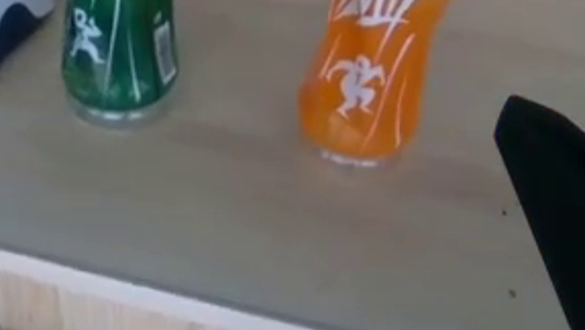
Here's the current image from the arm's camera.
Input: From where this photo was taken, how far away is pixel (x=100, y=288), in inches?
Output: Looks like 13.2 inches.
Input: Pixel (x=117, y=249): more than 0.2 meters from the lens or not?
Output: yes
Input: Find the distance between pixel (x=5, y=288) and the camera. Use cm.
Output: Pixel (x=5, y=288) sits about 35.7 centimeters away.
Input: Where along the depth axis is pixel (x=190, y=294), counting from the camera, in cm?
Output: Pixel (x=190, y=294) sits about 33.4 centimeters away.
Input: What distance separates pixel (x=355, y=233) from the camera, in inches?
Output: Close to 14.8 inches.
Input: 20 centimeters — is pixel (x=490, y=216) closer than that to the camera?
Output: no
